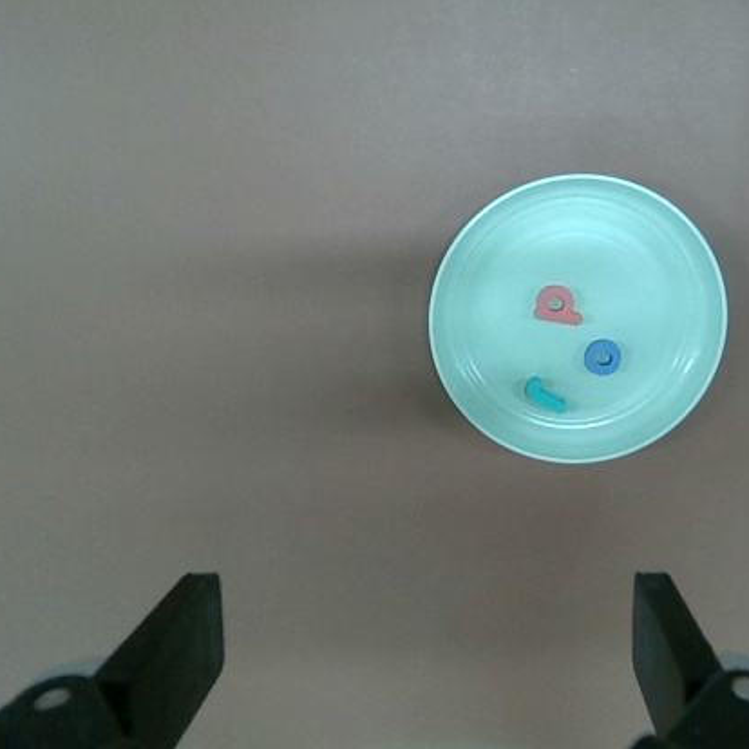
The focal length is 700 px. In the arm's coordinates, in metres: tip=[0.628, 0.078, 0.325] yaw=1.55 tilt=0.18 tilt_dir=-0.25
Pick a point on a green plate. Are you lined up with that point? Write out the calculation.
Green plate: at (487, 261)
Going straight down, the gripper lands at: (478, 286)
Error right in the picture ~ 0.006 m
Error up in the picture ~ 0.017 m
Picture right, in the arm's axes = (cos(yaw), sin(yaw)) = (cos(1.55), sin(1.55)) = (0.021, 1.000)
Picture up, in the arm's axes = (-sin(yaw), cos(yaw)) = (-1.000, 0.021)
Move = error right * picture right + error up * picture up = 0.006 * (0.021, 1.000) + 0.017 * (-1.000, 0.021) = (-0.017, 0.006) m
New position = tip + move = (0.628, 0.078) + (-0.017, 0.006) = (0.611, 0.084) m
Length of the move = sqrt((-0.017)**2 + 0.006**2) = 0.018 m
Lined up (within 0.02 m)? 0.018 < 0.02, so yes
